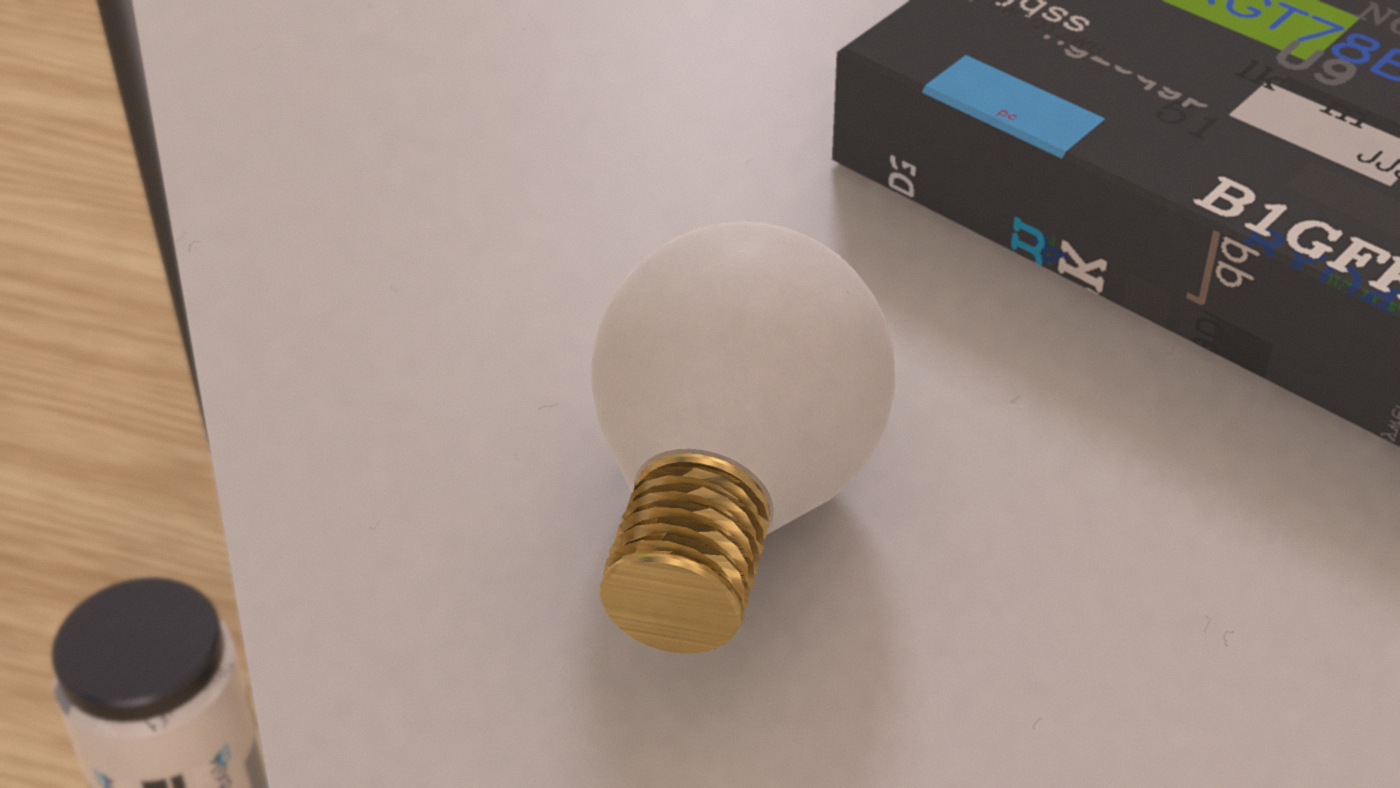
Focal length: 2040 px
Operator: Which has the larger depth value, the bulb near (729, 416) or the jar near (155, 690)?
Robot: the jar
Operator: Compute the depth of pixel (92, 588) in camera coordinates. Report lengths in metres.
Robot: 1.077 m
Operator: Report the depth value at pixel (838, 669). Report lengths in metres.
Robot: 0.247 m
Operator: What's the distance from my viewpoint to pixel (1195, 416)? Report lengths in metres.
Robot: 0.277 m
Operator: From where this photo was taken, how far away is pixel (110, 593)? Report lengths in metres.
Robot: 0.913 m
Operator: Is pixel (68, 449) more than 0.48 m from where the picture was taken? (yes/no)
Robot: yes
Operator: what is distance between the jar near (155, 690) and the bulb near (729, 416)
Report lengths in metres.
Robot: 0.692 m
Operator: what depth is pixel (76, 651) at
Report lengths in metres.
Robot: 0.890 m
